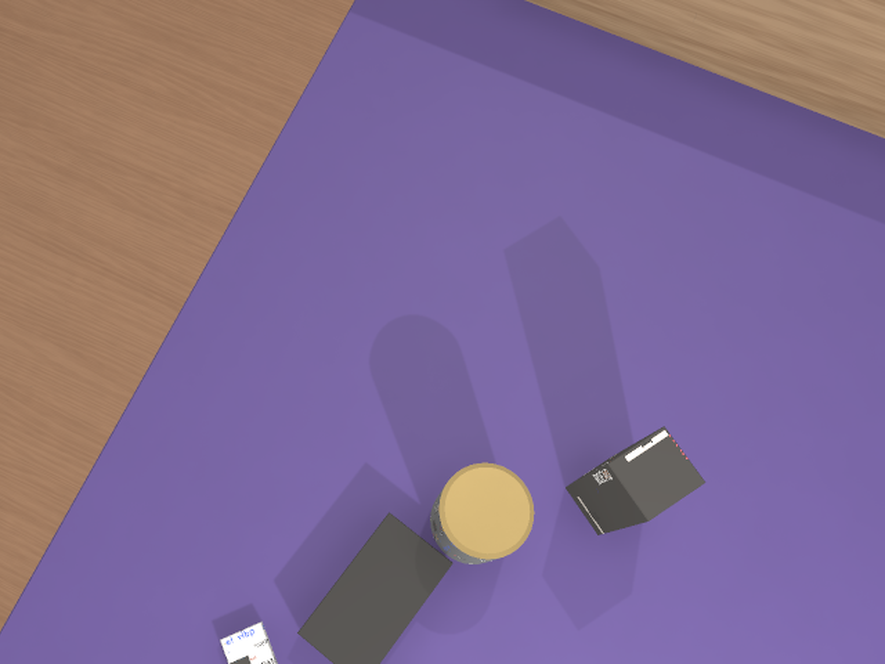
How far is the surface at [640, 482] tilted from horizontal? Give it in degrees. 0 degrees
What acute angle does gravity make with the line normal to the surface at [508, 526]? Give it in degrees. 0 degrees
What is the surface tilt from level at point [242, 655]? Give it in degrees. 0 degrees
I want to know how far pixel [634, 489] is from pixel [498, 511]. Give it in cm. 10 cm
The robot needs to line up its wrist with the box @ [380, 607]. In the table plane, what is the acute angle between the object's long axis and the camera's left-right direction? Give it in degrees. 53 degrees
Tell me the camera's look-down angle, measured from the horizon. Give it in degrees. 72 degrees
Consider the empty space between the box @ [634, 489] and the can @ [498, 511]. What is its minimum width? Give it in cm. 5 cm
